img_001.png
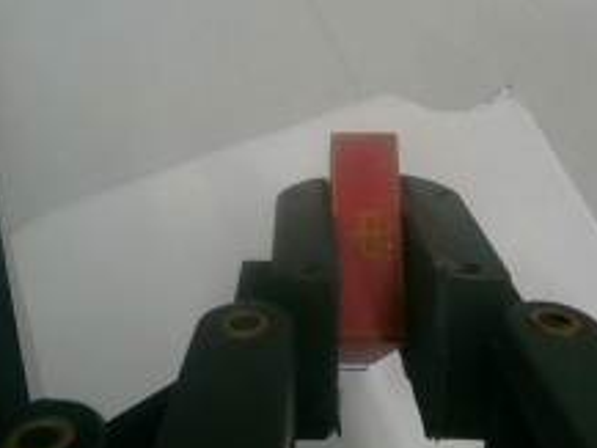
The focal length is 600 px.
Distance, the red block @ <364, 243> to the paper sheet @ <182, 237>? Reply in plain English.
From the red block @ <364, 243> to the paper sheet @ <182, 237> it is 7.6 centimetres.
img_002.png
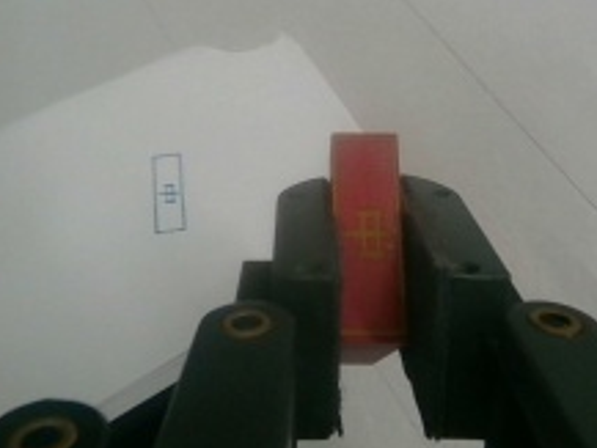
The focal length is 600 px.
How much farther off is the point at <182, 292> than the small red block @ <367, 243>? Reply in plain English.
From the camera, the point at <182, 292> is more distant than the small red block @ <367, 243> by 9.3 centimetres.
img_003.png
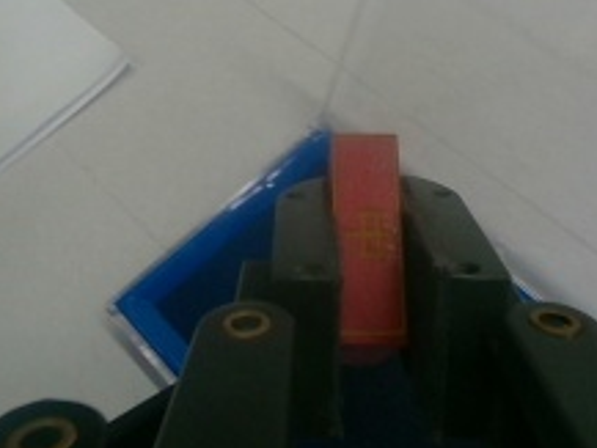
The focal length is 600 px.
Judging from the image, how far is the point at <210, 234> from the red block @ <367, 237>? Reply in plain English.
Taking depth into account, the point at <210, 234> and the red block @ <367, 237> are 8.6 centimetres apart.
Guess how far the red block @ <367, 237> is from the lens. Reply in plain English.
The red block @ <367, 237> has a depth from the camera of 9.5 centimetres.
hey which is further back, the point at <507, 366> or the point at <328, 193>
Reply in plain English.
Of the point at <507, 366> and the point at <328, 193>, the camera is farther from the point at <328, 193>.
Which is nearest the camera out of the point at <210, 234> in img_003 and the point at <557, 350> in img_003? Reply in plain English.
Between the point at <210, 234> in img_003 and the point at <557, 350> in img_003, the one that comes first in depth is the point at <557, 350> in img_003.
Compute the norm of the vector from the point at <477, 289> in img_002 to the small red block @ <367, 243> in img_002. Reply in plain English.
Measured in 3D, the distance from the point at <477, 289> in img_002 to the small red block @ <367, 243> in img_002 is 2.3 centimetres.
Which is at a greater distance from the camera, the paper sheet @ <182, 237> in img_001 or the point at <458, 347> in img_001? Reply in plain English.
When the paper sheet @ <182, 237> in img_001 and the point at <458, 347> in img_001 are compared by camera distance, the farther is the paper sheet @ <182, 237> in img_001.
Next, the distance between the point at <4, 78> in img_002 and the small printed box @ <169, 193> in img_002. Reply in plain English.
Straight-line distance, the point at <4, 78> in img_002 to the small printed box @ <169, 193> in img_002: 8.5 centimetres.
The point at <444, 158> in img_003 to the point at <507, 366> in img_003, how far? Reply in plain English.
The straight-line distance between the point at <444, 158> in img_003 and the point at <507, 366> in img_003 is 13.8 centimetres.
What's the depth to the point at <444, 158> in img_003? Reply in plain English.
The point at <444, 158> in img_003 sits 19.9 centimetres from the camera.
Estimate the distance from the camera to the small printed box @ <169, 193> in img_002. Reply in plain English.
Seen from the camera, the small printed box @ <169, 193> in img_002 lies at a depth of 20.1 centimetres.
